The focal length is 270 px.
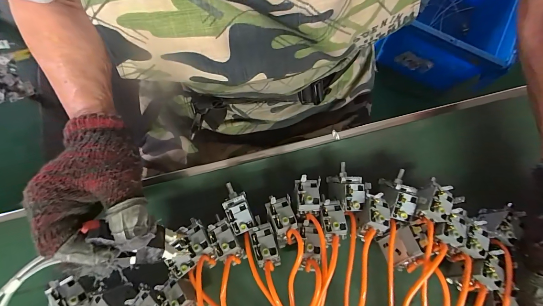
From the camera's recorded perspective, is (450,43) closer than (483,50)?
No

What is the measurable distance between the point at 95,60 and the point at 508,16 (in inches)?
45.53

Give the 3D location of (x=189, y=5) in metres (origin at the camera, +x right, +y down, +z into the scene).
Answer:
(-0.061, -0.110, 0.199)

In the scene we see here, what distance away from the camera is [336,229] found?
0.27 m

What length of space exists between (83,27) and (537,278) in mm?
535

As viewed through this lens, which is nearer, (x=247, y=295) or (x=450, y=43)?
(x=247, y=295)

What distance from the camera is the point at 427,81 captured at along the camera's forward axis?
1.15 metres

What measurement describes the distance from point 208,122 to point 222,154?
49mm

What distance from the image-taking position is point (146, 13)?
19.3 centimetres

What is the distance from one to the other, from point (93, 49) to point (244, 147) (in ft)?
0.70

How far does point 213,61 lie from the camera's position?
0.23 meters

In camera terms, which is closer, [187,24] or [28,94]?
[187,24]

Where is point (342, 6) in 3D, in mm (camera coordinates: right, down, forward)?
(50, -102, 187)

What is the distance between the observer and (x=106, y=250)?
0.22 meters

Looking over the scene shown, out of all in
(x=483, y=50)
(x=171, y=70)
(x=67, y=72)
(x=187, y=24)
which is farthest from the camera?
(x=483, y=50)

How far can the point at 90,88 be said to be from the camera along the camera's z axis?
277mm

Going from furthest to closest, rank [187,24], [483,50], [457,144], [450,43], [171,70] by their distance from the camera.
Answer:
[450,43]
[483,50]
[457,144]
[171,70]
[187,24]

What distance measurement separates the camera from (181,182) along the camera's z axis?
346 mm

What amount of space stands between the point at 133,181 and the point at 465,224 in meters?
0.33

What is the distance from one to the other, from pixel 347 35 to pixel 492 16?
41.81 inches

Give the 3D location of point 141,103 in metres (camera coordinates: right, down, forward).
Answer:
(-0.201, -0.076, 0.415)

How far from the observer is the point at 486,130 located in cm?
35.7

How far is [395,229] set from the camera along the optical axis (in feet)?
0.94
